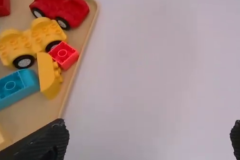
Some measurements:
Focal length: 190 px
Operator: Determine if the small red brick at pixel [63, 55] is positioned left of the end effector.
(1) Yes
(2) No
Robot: 1
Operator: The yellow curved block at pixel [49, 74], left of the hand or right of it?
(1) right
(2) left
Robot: 2
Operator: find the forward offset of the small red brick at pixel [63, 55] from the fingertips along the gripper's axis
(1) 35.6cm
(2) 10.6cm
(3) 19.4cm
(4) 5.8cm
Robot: 3
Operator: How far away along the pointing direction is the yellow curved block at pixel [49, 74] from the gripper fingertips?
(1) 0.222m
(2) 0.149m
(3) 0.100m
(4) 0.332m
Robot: 2
